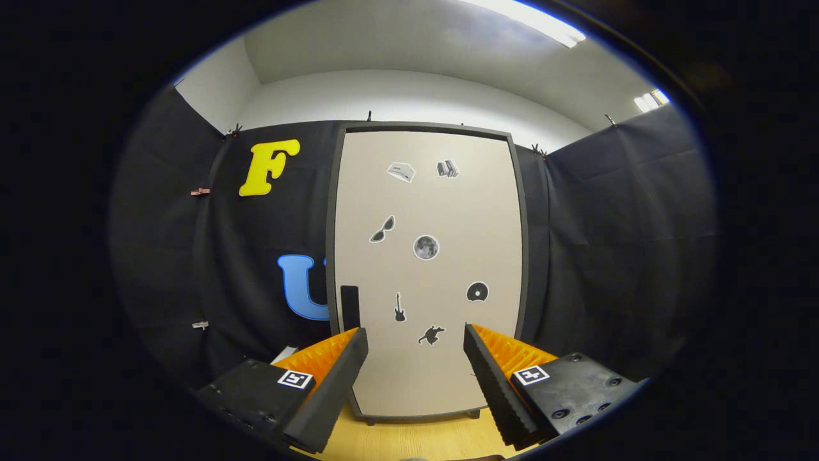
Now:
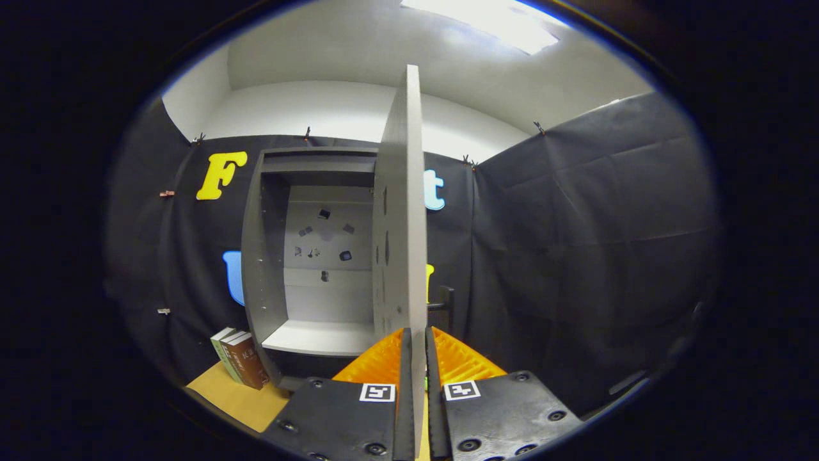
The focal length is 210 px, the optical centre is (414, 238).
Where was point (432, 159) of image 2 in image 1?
hidden
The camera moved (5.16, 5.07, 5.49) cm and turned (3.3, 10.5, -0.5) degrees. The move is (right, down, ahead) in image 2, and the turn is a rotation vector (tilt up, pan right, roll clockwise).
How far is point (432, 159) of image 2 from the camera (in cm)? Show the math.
Match in image 1: hidden, so can't triangulate
Depth ≈ 131.7 cm
